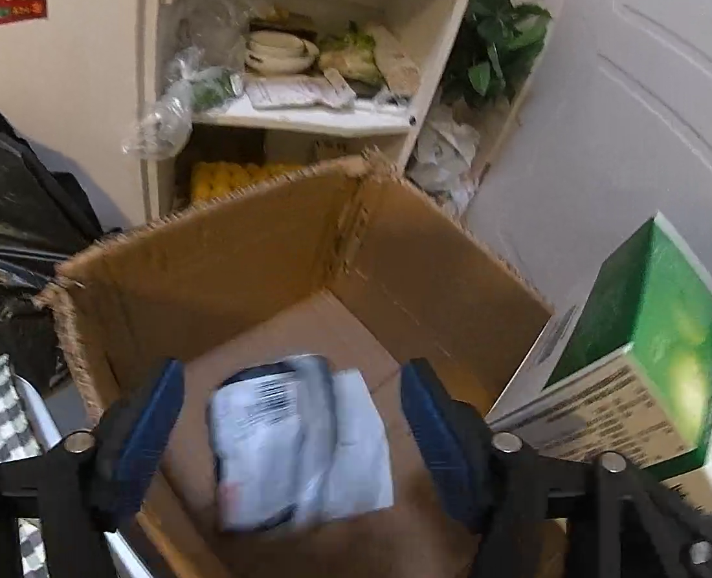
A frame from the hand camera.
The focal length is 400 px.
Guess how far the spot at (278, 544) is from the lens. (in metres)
0.227 m

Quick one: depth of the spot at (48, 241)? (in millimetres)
495 mm

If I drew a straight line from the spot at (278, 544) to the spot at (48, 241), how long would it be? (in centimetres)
57.0 cm

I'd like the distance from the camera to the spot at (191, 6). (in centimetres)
51.0 cm

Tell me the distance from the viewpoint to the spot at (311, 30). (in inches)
29.1 in

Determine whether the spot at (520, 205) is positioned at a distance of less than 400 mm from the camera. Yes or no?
no

